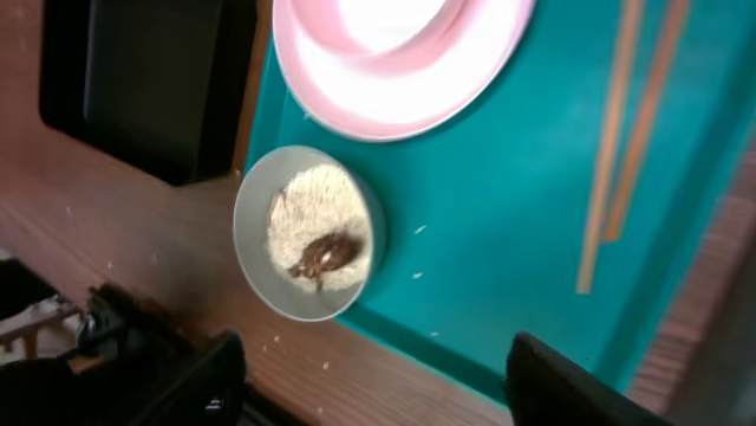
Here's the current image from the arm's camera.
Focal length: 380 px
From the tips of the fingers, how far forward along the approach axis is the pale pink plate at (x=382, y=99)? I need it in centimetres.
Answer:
The forward offset of the pale pink plate at (x=382, y=99) from the gripper's fingertips along the tool axis is 20.1 cm.
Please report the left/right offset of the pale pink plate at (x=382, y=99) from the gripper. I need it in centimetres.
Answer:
The lateral offset of the pale pink plate at (x=382, y=99) from the gripper fingertips is 0.4 cm to the right.
